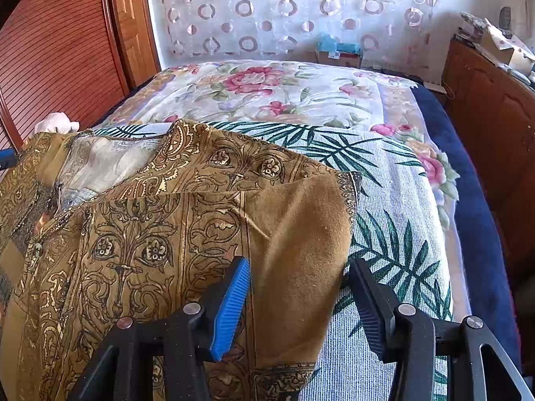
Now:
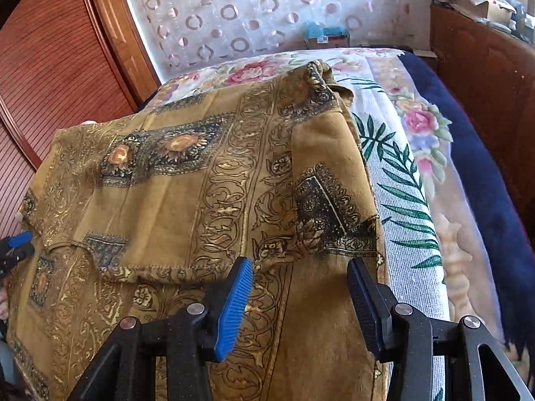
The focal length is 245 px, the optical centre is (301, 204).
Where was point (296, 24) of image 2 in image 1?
[310, 33]
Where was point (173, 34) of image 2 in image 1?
[183, 20]
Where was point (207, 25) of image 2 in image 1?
[220, 17]
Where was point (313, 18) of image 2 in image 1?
[329, 30]
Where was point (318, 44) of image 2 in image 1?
[328, 59]
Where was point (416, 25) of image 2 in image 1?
[433, 57]
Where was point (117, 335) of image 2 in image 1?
on the gripper
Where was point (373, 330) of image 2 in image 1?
on the gripper
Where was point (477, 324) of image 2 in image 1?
on the gripper
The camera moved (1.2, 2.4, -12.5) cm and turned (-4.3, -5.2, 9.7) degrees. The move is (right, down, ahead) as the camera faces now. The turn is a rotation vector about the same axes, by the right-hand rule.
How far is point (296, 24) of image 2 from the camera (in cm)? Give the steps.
In image 1: (310, 33)
Lens distortion: too large to triangulate
Estimated depth ≈ 145.1 cm
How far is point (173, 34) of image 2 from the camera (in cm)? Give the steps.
In image 1: (183, 20)
Lens distortion: too large to triangulate
Estimated depth ≈ 145.4 cm
